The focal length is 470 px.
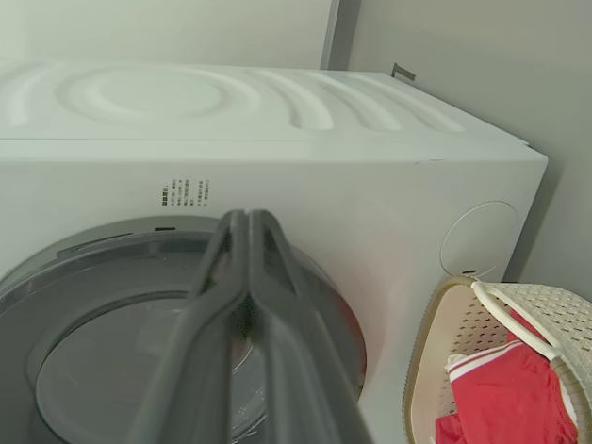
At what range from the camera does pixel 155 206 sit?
435 mm

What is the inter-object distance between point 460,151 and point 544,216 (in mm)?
160

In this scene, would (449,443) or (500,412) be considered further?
(449,443)

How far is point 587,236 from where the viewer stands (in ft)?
1.79

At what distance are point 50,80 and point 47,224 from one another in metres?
0.26

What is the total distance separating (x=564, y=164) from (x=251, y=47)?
24.57 inches

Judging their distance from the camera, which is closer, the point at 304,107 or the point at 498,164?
the point at 498,164

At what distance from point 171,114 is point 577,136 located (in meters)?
0.46

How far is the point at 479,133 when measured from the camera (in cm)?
60.4

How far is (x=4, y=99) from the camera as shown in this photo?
0.48 m

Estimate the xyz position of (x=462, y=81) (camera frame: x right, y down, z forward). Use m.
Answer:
(0.256, -0.220, 0.757)

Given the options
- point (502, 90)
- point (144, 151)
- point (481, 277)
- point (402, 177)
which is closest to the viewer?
point (144, 151)

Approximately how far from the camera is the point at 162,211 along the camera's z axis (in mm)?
439

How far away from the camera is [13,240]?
40.7 centimetres

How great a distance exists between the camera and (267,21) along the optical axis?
0.94 meters

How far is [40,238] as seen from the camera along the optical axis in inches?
16.33

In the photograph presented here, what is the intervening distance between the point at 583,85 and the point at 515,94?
0.348 feet

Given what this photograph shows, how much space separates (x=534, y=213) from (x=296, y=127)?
31.7cm

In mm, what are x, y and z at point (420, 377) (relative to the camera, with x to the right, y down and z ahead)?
(152, 191, 598)

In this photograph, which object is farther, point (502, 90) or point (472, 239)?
point (502, 90)

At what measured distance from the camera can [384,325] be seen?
0.57 meters

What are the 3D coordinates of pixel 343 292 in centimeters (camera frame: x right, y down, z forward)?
(5.2, 7.9, 53.5)

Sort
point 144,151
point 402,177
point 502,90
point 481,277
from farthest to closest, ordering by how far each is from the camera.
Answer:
point 502,90
point 481,277
point 402,177
point 144,151
